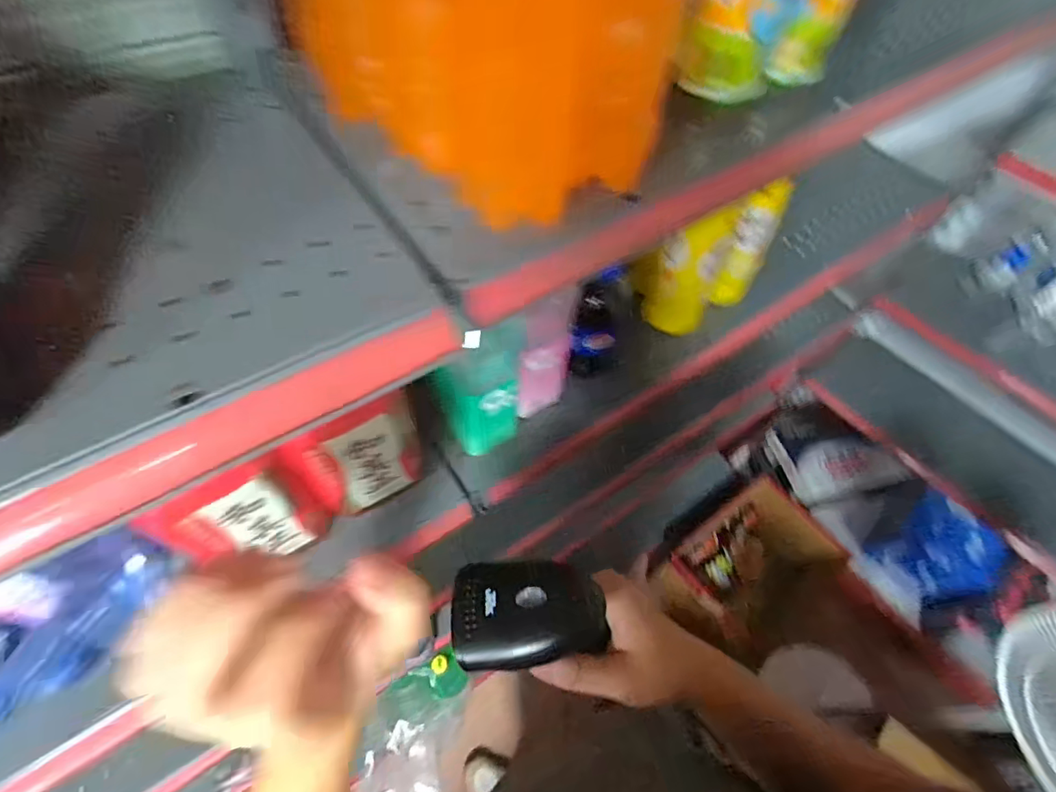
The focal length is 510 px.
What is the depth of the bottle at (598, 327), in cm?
51.1
